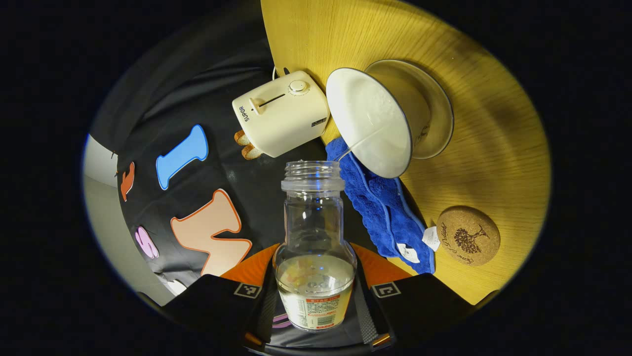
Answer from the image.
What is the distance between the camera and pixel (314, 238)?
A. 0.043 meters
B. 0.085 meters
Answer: B
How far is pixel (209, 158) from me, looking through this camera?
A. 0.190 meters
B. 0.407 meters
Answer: B
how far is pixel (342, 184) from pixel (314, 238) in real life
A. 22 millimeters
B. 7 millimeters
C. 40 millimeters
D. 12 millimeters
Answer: C
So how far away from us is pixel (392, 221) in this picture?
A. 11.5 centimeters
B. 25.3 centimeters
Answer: B
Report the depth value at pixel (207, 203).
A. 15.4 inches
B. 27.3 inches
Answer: A
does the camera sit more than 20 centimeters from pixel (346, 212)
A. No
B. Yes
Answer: B
